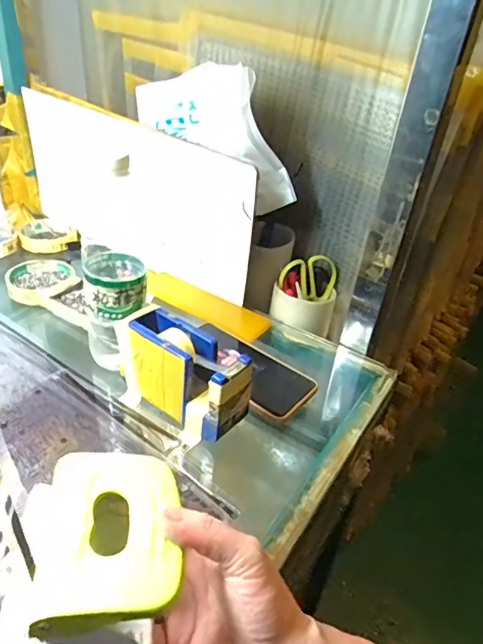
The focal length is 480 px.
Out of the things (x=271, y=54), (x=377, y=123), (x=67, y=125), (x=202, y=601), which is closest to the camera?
(x=202, y=601)

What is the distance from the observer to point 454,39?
406 mm

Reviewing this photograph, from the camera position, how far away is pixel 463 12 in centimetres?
39.7

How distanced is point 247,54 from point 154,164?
0.640 ft

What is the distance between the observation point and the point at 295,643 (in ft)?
0.861

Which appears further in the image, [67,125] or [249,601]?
[67,125]

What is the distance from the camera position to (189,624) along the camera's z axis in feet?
0.954

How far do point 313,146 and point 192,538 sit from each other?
1.705 ft

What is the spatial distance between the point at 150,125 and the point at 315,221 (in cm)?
25.2

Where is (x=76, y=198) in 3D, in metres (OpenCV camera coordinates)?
(-0.260, -0.195, 0.756)

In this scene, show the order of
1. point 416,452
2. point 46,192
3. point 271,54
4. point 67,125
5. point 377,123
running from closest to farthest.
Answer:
point 377,123, point 271,54, point 67,125, point 46,192, point 416,452

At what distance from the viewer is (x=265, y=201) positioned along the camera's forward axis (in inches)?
24.32

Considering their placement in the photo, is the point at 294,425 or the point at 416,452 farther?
the point at 416,452

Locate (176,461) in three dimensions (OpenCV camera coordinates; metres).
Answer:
(-0.058, 0.123, 0.427)

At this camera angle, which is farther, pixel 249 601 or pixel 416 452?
pixel 416 452

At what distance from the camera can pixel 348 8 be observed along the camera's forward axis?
541mm

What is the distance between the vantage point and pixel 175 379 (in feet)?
1.436

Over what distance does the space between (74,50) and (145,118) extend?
14.56 inches

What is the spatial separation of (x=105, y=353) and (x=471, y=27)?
0.450 metres

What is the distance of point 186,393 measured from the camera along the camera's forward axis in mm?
443

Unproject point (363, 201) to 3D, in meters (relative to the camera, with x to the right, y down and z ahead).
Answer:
(0.151, -0.149, 0.595)

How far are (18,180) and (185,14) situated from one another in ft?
1.215

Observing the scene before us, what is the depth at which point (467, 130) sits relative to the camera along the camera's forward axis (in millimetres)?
499
